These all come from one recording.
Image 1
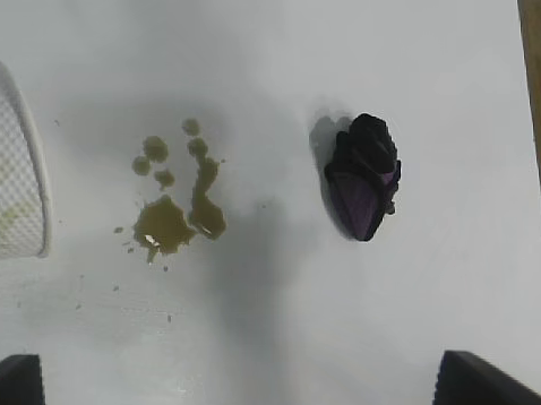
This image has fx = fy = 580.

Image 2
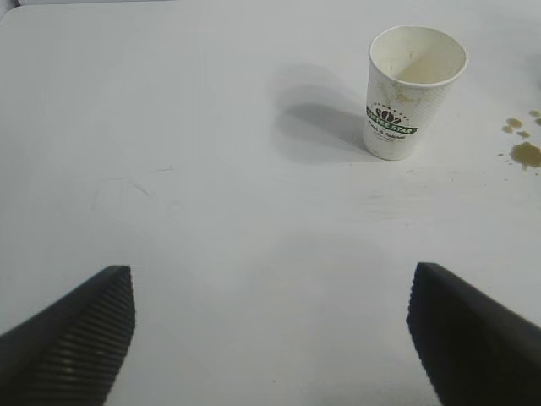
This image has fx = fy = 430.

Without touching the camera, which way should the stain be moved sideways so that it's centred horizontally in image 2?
left
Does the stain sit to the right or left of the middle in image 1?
left
